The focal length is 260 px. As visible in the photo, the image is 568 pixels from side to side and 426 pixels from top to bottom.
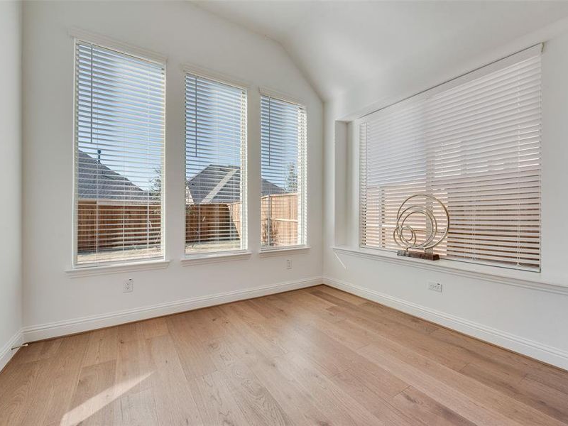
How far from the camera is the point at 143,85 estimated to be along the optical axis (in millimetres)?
2536

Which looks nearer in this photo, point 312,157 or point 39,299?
point 39,299

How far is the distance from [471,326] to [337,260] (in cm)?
161

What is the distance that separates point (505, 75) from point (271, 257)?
2.80 meters

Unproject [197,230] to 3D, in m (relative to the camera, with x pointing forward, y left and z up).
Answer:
(2.81, 0.91, -0.18)

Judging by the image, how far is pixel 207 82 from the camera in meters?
2.86

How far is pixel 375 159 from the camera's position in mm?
3202

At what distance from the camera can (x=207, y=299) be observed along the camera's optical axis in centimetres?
283

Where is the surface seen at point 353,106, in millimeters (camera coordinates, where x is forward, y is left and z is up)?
(3220, -856, 1306)

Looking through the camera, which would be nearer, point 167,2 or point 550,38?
point 550,38

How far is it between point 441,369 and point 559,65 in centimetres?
223

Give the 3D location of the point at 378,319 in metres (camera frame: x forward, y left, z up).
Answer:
(2.51, -0.90, -1.02)

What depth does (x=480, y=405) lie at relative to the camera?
1.40 m

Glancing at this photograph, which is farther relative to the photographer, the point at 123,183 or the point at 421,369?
the point at 123,183

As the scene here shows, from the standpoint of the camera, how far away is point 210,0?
2.70m

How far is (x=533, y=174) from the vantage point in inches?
76.6

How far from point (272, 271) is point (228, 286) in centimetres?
59

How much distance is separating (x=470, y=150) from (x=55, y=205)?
3503mm

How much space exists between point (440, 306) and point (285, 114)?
2740 mm

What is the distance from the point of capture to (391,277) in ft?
9.22

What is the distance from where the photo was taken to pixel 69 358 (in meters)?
1.88

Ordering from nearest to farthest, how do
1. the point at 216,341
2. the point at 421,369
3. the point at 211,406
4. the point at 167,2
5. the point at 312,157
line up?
the point at 211,406
the point at 421,369
the point at 216,341
the point at 167,2
the point at 312,157

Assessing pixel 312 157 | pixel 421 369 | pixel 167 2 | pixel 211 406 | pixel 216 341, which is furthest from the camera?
pixel 312 157
